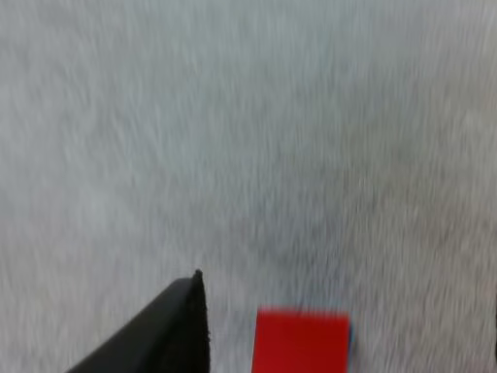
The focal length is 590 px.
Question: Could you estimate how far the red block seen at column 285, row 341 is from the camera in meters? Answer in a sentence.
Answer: The camera sees the red block seen at column 285, row 341 at a depth of 0.248 meters.

